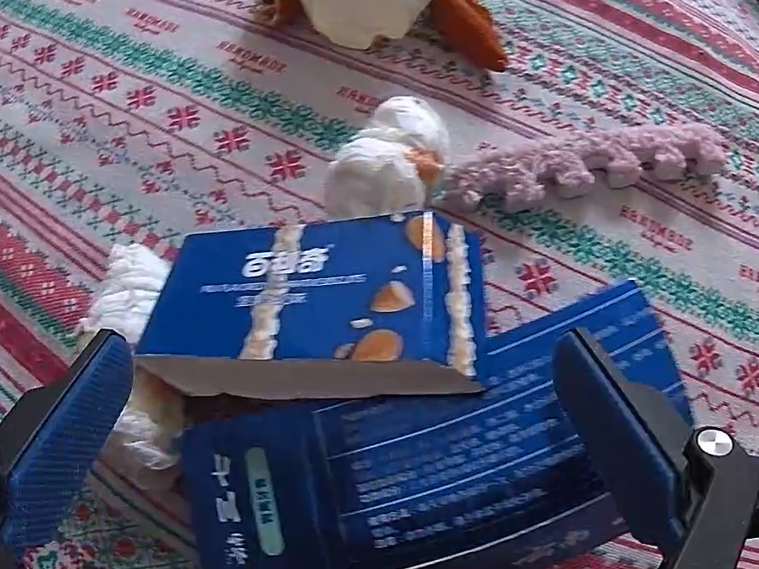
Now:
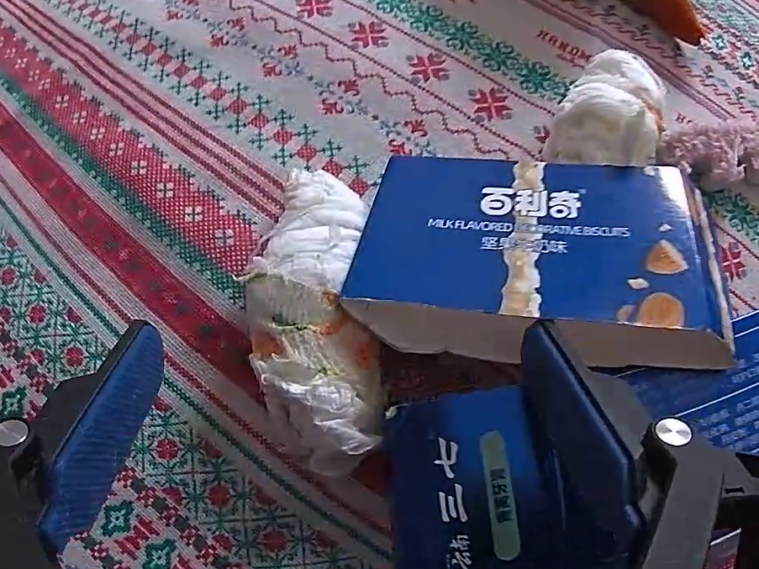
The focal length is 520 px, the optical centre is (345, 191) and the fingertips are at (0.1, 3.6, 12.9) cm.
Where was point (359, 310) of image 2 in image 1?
[148, 363]
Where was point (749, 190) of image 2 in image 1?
[561, 204]
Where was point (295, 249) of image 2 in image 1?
[104, 310]
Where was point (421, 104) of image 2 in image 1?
[223, 175]
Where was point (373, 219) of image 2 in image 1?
[167, 285]
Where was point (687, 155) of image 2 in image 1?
[476, 184]
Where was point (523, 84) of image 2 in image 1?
[318, 142]
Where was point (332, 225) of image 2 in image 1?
[132, 289]
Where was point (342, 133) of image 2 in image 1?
[159, 208]
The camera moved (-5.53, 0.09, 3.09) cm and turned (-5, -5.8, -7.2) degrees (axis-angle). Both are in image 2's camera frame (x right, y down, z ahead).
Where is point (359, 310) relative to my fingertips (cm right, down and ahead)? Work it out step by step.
Same point in image 1: (148, 363)
Lens distortion: too large to triangulate
Estimated depth ≈ 12.7 cm
Right of the camera = (x − centre x) × depth ÷ focal length = (359 − 345) × 12.7 ÷ 520 = 0.3 cm
Down from the camera = (y − centre y) × depth ÷ focal length = (310 − 191) × 12.7 ÷ 520 = 2.9 cm
From the fingertips = (right, down, depth) − fingertips = (0.3, 2.9, 12.7) − (0.1, 3.6, 12.9) = (0.2, -0.7, -0.2) cm
If I closed now, would that point be between the fingertips? yes
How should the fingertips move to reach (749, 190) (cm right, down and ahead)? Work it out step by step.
Same point in image 1: (561, 204)
Lens distortion: too large to triangulate
Estimated depth ≈ 16.8 cm
Right of the camera ≈ 16.8 cm
Down from the camera ≈ -0.1 cm
From the fingertips = (right, down, depth) − fingertips = (16.8, -0.1, 16.8) − (0.1, 3.6, 12.9) = (16.7, -3.7, 3.9) cm
If I closed now, would that point be between the fingertips? no
